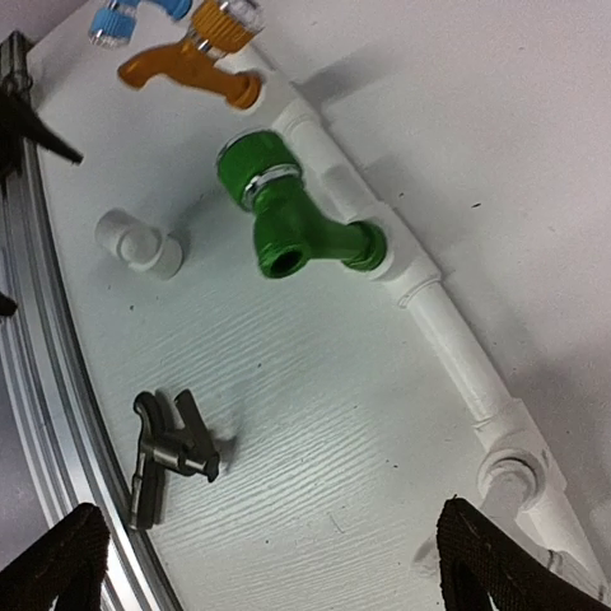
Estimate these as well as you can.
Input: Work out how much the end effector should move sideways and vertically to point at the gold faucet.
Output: left by 2.8 centimetres, up by 13.4 centimetres
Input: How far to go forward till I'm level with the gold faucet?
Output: roughly 19.3 centimetres
